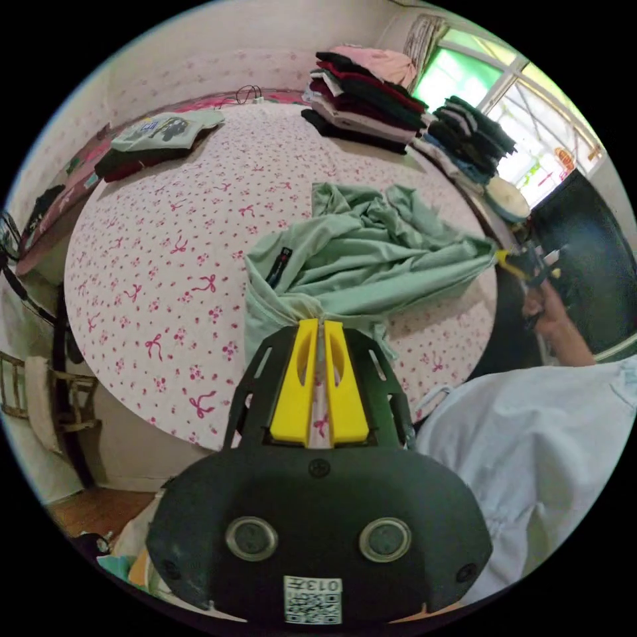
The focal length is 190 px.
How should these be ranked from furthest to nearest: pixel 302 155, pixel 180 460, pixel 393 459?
pixel 302 155, pixel 180 460, pixel 393 459

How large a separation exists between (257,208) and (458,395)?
1.471 feet

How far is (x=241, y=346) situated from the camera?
0.663 ft

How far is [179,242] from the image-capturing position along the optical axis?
0.22 meters

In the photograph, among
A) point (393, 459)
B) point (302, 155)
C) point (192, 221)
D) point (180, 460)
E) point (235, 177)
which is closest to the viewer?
point (393, 459)

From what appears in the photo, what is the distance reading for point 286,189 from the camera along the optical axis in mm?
297

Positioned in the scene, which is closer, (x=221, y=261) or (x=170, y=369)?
(x=170, y=369)

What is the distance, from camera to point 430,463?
1.73 inches

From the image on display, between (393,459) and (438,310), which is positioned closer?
(393,459)

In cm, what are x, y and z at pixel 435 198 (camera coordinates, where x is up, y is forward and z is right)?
(40.0, 45.7, 37.0)

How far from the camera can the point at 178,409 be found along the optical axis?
162 millimetres

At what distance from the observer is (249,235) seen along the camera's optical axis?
9.75 inches

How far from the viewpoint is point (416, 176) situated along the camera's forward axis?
0.48 m

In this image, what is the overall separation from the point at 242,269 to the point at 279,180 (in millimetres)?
225

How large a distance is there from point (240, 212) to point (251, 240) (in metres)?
0.07

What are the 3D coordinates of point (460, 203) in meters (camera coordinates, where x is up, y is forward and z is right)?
(0.474, 0.527, 0.553)

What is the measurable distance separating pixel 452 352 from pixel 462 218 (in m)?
0.52

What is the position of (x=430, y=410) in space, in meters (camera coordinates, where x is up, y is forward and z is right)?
(-0.134, 0.238, 0.167)

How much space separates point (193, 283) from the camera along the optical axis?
20.7cm

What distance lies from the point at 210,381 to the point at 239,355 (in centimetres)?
4.6

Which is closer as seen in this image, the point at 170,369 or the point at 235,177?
the point at 170,369

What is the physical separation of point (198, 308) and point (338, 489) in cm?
23.3

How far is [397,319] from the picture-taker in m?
0.27
